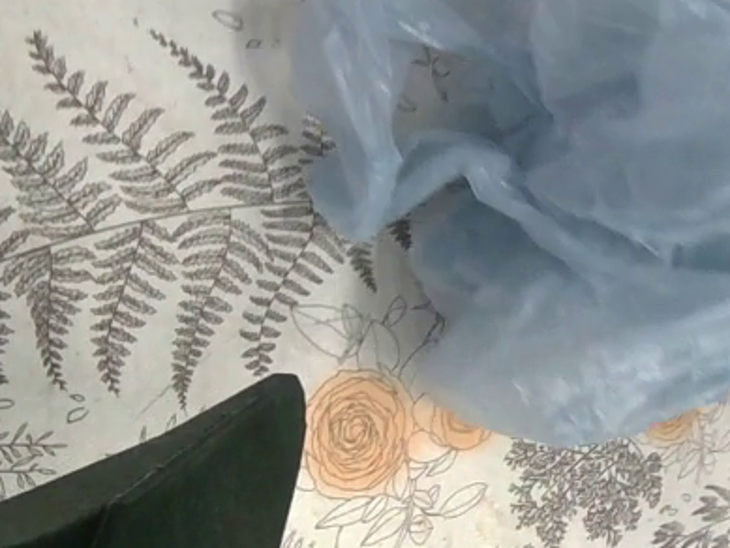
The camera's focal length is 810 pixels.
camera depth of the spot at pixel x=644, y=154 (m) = 0.188
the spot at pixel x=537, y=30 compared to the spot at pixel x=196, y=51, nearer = spot at pixel x=537, y=30
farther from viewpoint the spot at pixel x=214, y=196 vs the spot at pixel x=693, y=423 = spot at pixel x=693, y=423
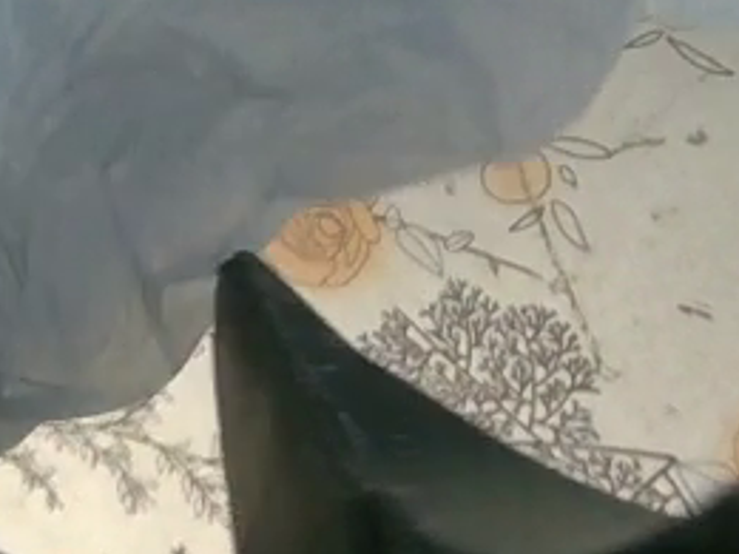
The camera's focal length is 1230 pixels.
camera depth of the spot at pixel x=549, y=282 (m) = 0.246
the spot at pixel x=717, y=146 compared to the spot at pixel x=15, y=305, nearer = spot at pixel x=15, y=305
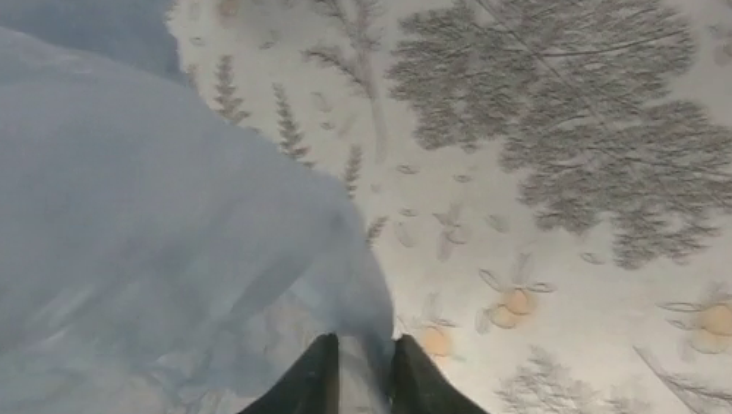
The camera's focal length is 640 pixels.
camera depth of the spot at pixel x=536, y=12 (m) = 0.202
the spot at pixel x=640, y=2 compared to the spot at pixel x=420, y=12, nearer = spot at pixel x=640, y=2
